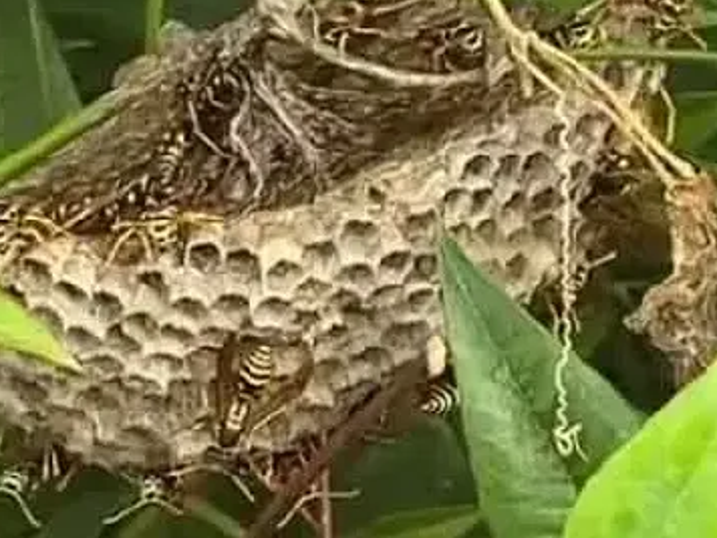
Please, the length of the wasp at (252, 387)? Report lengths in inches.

0.7

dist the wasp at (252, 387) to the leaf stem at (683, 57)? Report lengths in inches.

3.1

